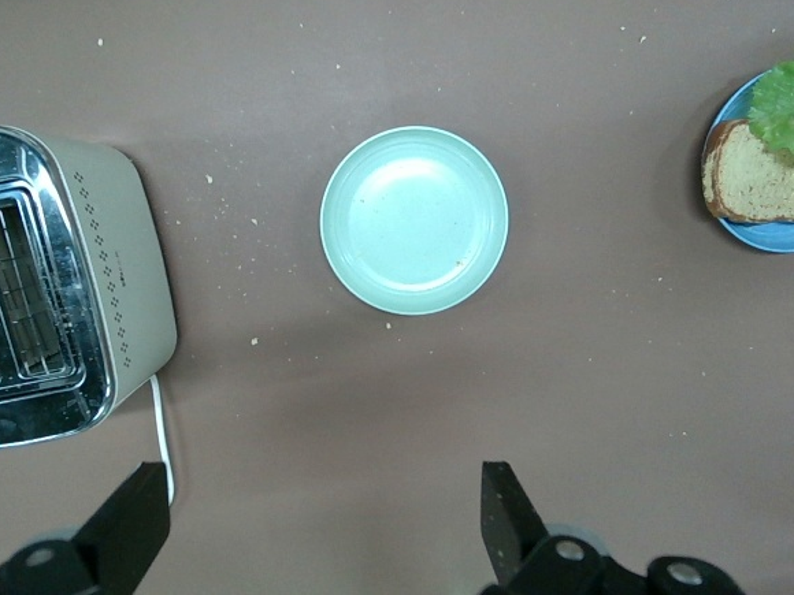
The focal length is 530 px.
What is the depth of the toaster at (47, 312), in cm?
41.8
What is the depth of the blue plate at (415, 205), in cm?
56.1
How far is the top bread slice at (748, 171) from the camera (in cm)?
54.1
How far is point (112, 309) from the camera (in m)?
0.433
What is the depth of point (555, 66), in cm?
56.0
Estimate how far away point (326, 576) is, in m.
0.642
